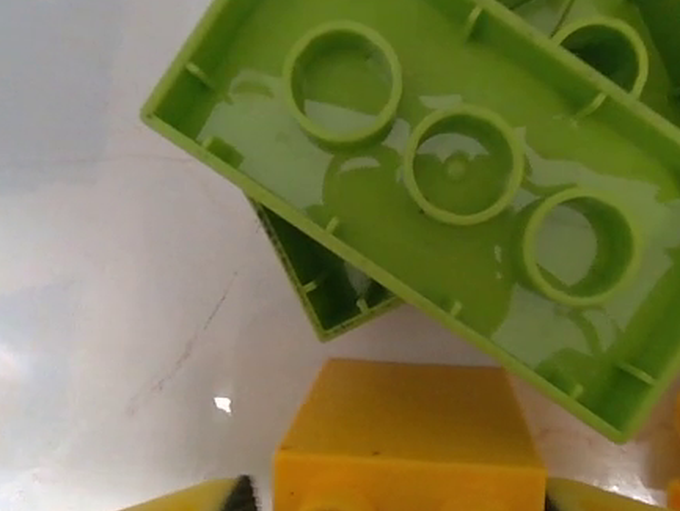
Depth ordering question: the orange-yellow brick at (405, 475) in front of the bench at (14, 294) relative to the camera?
yes

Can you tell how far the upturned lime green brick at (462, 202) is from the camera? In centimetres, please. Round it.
approx. 7 cm

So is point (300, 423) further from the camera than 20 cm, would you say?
no

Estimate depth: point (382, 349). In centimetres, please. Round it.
approx. 11 cm

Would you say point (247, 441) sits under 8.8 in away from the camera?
yes

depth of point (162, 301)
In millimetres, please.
approx. 112 mm

